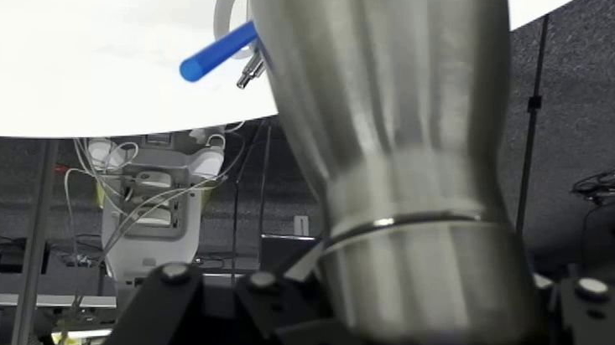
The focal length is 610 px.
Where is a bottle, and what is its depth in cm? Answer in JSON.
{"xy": [383, 47], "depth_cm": 12.3}
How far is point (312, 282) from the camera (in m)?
0.131
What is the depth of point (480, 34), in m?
0.127
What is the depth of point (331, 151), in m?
0.129
